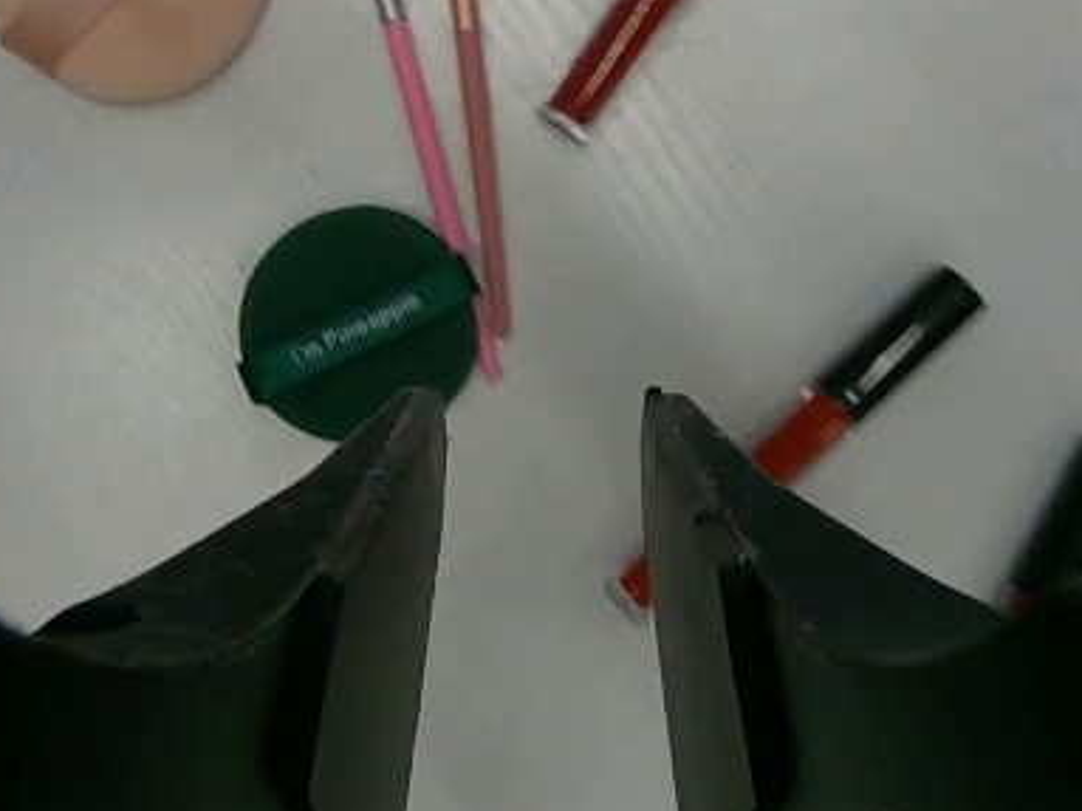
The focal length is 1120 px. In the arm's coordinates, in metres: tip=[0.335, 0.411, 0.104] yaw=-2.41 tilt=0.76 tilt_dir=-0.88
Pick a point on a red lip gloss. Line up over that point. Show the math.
Red lip gloss: at (834, 397)
Where the gripper would land: (527, 310)
Error right in the picture ≈ 0.065 m
Error up in the picture ≈ -0.018 m
Picture right, in the arm's axes = (cos(yaw), sin(yaw)) = (cos(-2.41), sin(-2.41)) = (-0.744, -0.668)
Picture up, in the arm's axes = (-sin(yaw), cos(yaw)) = (0.668, -0.744)
Move = error right × picture right + error up × picture up = 0.065 × (-0.744, -0.668) + (-0.018) × (0.668, -0.744) = (-0.060, -0.030) m
Target = tip + move = (0.335, 0.411) + (-0.060, -0.030) = (0.275, 0.381) m
Length of the move = √((-0.060)² + (-0.030)²) = 0.067 m
Lined up before moving (within 0.02 m)? 0.067 ≥ 0.02, so no
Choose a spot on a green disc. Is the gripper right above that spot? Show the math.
Green disc: at (365, 323)
Where the gripper would land: (527, 310)
Error right in the picture ≈ -0.035 m
Error up in the picture ≈ -0.001 m
Picture right, in the arm's axes = (cos(yaw), sin(yaw)) = (cos(-2.41), sin(-2.41)) = (-0.744, -0.668)
Picture up, in the arm's axes = (-sin(yaw), cos(yaw)) = (0.668, -0.744)
Move = error right × picture right + error up × picture up = -0.035 × (-0.744, -0.668) + (-0.001) × (0.668, -0.744) = (0.025, 0.024) m
Target = tip + move = (0.335, 0.411) + (0.025, 0.024) = (0.360, 0.435) m
Length of the move = √(0.025² + 0.024²) = 0.035 m
Lined up (within 0.02 m)? 0.035 ≥ 0.02, so no
